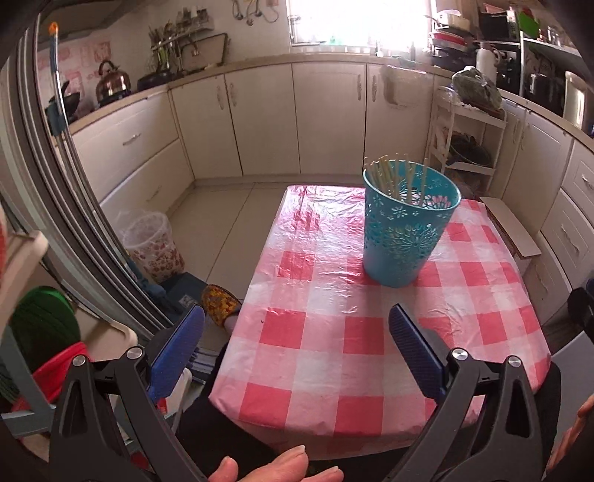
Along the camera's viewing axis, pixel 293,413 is 20.4 cm out.
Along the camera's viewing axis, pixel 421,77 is 71.8 cm out.
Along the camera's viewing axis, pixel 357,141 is 113.8 cm out.
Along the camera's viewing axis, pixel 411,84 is 76.3 cm out.
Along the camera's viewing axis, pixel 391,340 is 26.1 cm out.
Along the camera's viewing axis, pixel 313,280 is 34.3 cm out.
